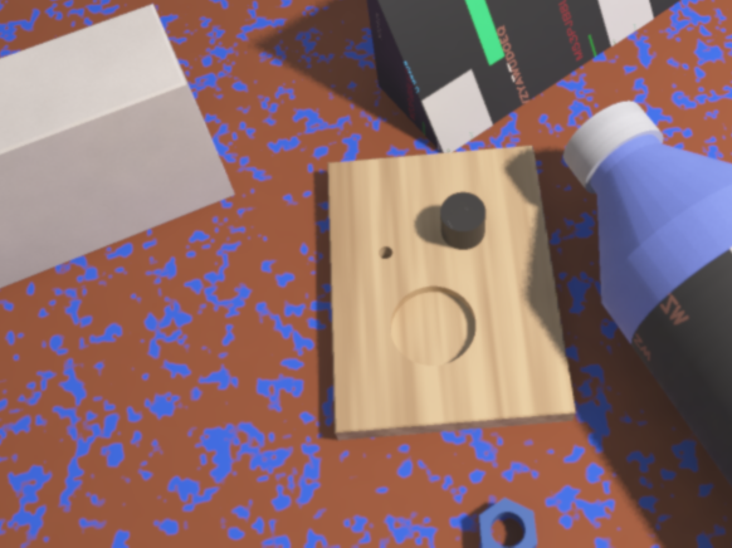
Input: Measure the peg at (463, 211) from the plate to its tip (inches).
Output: 0.5
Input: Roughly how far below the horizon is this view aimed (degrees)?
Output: 63
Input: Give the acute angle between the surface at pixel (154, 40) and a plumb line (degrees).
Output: 90
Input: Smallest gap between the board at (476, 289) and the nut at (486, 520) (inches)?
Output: 0.9
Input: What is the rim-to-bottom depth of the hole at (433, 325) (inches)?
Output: 0.2
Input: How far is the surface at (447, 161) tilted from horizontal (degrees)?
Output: 0
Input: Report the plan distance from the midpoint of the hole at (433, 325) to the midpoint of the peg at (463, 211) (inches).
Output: 1.4
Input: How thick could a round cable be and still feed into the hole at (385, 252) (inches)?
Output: 0.2
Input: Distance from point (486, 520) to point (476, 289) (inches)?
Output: 3.0
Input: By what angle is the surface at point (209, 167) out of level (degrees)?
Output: 90
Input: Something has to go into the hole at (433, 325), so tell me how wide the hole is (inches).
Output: 1.1
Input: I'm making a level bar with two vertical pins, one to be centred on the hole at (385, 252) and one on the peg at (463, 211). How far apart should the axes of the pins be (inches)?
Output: 1.1
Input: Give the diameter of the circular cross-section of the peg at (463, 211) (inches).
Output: 0.6
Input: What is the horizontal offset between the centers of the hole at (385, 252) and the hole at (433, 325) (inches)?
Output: 1.2
